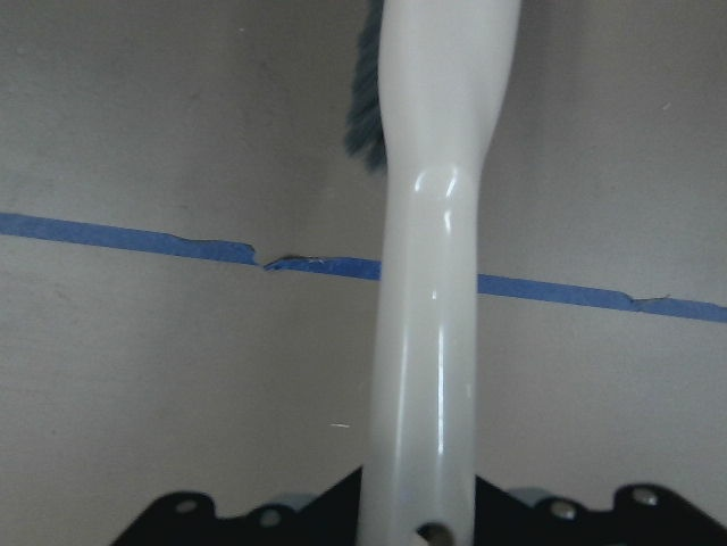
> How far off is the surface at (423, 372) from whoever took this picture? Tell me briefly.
From the lens, the surface at (423, 372) is about 105 mm away.
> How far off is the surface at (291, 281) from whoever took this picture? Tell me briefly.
From the lens, the surface at (291, 281) is about 251 mm away.
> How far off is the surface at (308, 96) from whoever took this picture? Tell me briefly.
From the lens, the surface at (308, 96) is about 222 mm away.
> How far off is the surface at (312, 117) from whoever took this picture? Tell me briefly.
From the lens, the surface at (312, 117) is about 225 mm away.
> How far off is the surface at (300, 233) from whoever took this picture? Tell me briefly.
From the lens, the surface at (300, 233) is about 243 mm away.
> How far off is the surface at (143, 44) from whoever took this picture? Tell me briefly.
From the lens, the surface at (143, 44) is about 209 mm away.
